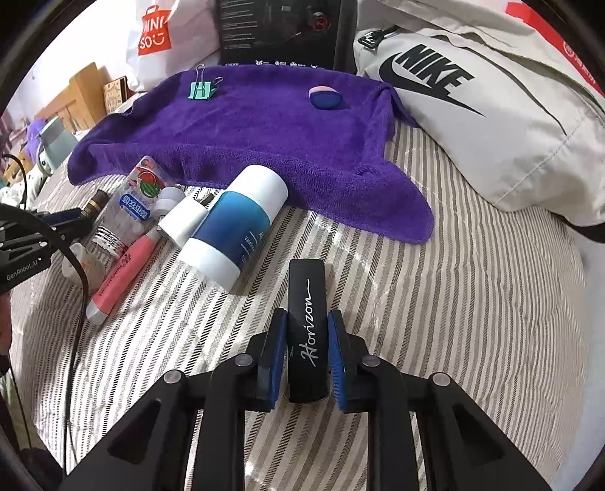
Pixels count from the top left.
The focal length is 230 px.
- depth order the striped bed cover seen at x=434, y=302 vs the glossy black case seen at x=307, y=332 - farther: striped bed cover
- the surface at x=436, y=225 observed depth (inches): 6.4
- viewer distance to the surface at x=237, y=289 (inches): 5.3
